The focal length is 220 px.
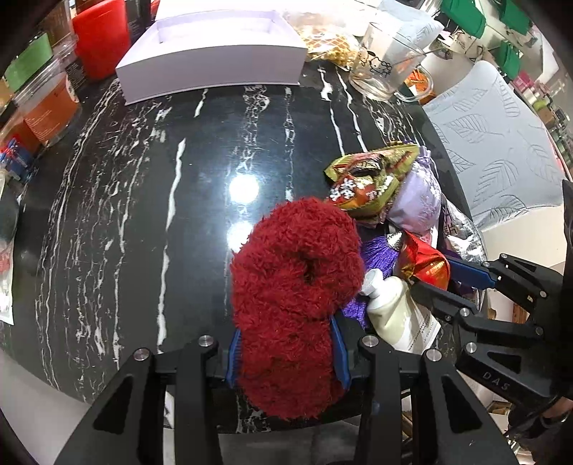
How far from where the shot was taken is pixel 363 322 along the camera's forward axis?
14.8 cm

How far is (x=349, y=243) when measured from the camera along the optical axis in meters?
0.09

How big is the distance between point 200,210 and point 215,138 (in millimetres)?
75

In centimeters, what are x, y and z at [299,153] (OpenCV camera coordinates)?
(1.3, -8.2, 19.2)

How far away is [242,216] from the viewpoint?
163 millimetres

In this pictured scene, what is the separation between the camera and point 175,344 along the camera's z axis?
126 mm

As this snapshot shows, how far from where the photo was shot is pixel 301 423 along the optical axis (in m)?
0.12

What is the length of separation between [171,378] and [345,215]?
0.10 meters

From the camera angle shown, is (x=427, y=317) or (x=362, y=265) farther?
(x=427, y=317)

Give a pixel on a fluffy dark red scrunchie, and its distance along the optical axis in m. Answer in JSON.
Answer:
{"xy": [294, 279], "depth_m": 0.085}

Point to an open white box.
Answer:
(214, 53)

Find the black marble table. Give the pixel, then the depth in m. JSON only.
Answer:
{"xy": [143, 214], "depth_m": 0.148}

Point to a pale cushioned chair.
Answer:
[501, 142]

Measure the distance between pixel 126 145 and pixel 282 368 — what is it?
0.760 ft

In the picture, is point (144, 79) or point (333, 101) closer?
point (144, 79)

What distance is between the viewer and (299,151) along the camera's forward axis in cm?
19.3

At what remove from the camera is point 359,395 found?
13.8cm

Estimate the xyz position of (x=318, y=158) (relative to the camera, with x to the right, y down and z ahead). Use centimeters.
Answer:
(3.1, -7.8, 19.4)

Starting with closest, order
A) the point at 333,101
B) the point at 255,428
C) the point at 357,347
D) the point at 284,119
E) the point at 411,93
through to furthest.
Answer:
the point at 357,347, the point at 255,428, the point at 284,119, the point at 333,101, the point at 411,93

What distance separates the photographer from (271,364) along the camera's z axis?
0.08 meters
